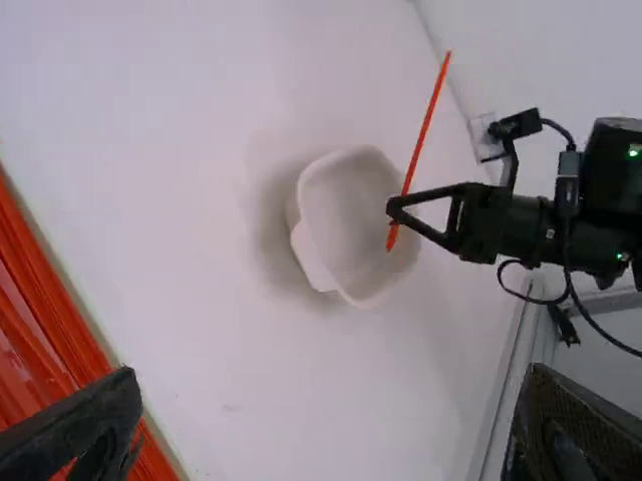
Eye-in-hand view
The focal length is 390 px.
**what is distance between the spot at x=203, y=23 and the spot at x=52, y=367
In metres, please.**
That's roughly 0.314m.

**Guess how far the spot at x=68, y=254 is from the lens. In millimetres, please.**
Depth: 227mm.

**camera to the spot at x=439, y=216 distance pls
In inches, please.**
The camera is 24.8in from the spot at x=439, y=216.

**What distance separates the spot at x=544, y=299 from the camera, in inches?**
34.1in.

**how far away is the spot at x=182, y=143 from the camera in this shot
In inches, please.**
I'd estimate 12.1in.

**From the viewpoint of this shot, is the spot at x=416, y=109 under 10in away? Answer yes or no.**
No

